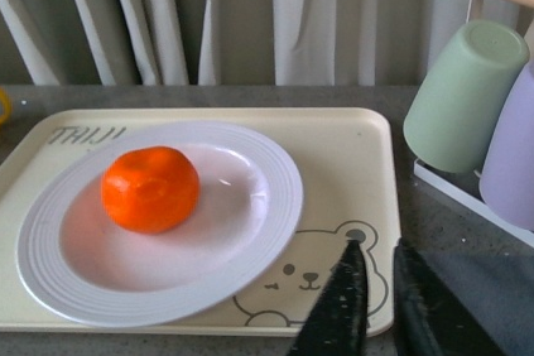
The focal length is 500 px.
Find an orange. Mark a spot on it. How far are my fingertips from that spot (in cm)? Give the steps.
Where the fingertips would meet: pixel (376, 254), depth ≈ 10.0 cm
Orange: pixel (150, 186), depth ≈ 38.3 cm
Ahead = object depth − fingertip depth = 38.3 − 10.0 = 28.3 cm
Right of the fingertips ≈ -15.0 cm
Down from the fingertips ≈ 1.2 cm
Total distance = √(ahead² + right² + down²) = √(28.3² + (-15.0)² + 1.2²) = 32.1 cm
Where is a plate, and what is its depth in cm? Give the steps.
Location: (100, 274)
Opposite edges: (22, 279), (297, 169)
Span in the image = √((297 − 22)² + (279 − 169)²) = 296 px
Physical span ≈ 22.1 cm
Depth = focal length × physical span / span in the image = 500 × 22.1 / 296 = 37.3 cm
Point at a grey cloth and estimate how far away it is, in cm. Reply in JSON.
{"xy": [527, 299], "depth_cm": 34.5}
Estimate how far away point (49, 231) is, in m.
0.392
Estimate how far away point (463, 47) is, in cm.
35.1
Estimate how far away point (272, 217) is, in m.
0.405
